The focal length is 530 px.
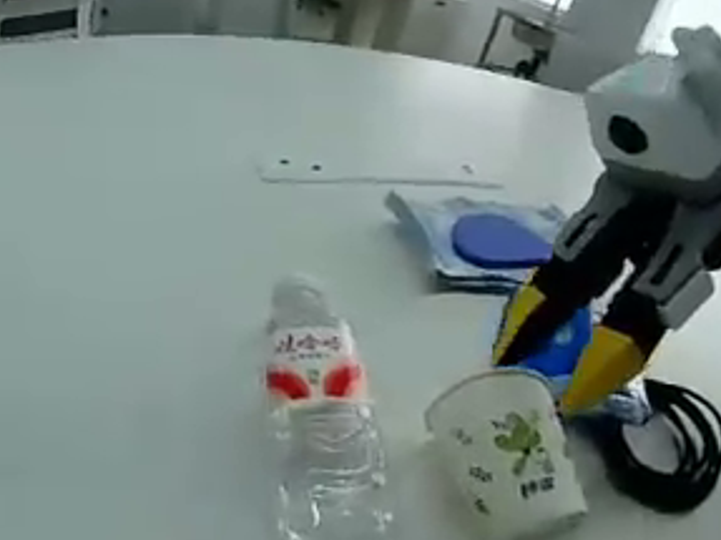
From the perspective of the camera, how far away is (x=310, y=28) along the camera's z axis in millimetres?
4650

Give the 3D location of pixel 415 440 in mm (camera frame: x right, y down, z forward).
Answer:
(30, 97, 292)

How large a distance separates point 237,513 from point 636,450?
26.5 centimetres

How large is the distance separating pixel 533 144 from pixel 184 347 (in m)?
0.675

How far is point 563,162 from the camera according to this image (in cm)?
77.6

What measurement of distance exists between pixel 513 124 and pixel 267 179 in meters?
0.532

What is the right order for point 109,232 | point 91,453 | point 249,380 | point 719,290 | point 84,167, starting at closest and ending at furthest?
point 91,453, point 249,380, point 109,232, point 84,167, point 719,290

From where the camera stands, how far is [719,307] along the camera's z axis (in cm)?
52.6

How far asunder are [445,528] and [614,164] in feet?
0.701

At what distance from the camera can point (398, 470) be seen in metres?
0.272

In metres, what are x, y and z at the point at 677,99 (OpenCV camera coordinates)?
(0.141, -0.085, 0.206)

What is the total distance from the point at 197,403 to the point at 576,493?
20.7cm

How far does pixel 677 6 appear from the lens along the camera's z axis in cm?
227.7

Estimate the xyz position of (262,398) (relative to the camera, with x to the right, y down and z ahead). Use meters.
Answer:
(-0.058, 0.071, 0.295)

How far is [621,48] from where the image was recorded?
2589 mm

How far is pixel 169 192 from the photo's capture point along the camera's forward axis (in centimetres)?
45.3

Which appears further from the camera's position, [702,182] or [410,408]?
[410,408]

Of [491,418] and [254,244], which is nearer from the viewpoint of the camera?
[491,418]

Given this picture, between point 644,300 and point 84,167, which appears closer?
point 644,300

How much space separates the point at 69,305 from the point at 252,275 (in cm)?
13.6

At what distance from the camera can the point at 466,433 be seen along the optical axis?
0.245m

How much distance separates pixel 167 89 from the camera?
66.3 cm

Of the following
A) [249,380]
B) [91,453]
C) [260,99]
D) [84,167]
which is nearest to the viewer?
[91,453]
